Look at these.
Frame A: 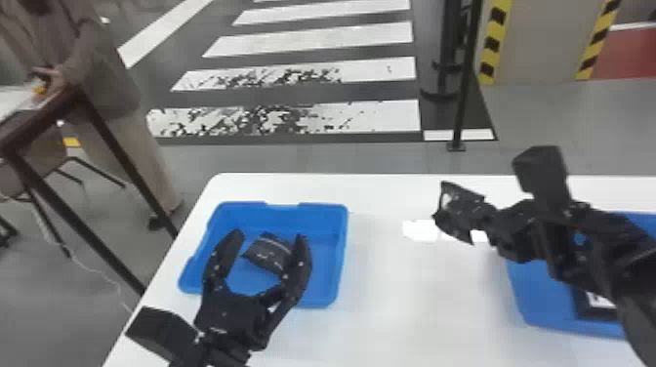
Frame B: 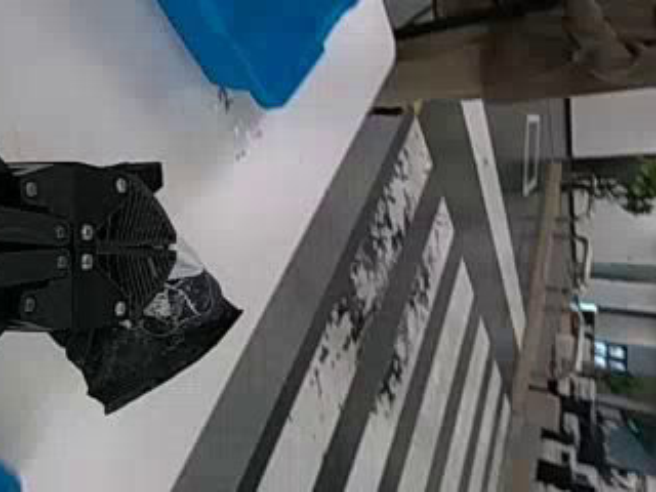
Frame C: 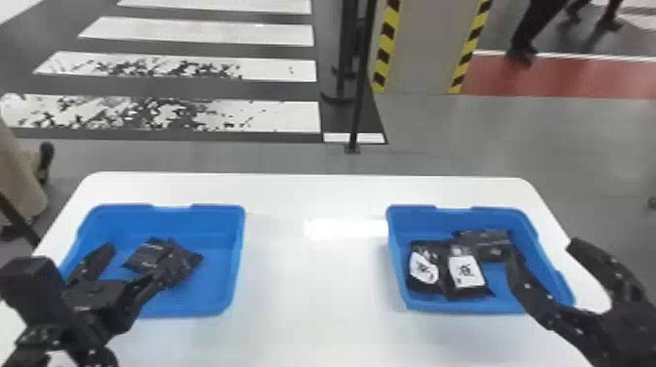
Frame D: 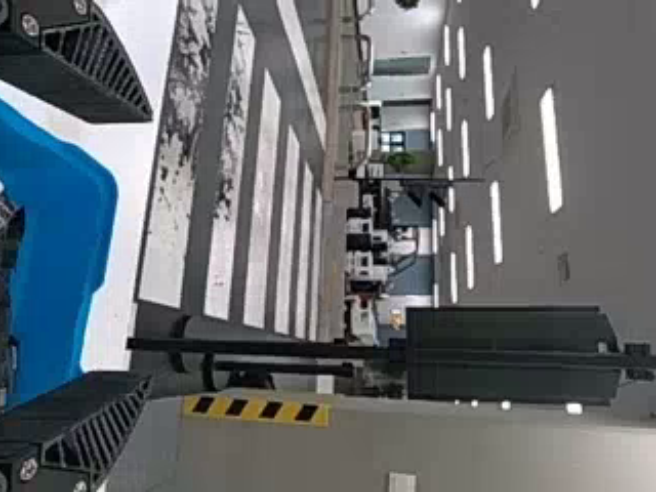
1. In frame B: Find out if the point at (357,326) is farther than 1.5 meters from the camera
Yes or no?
Yes
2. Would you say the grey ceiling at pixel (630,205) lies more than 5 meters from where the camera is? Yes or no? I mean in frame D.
No
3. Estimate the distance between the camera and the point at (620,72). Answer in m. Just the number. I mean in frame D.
3.24
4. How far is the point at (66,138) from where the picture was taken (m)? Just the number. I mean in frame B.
0.31
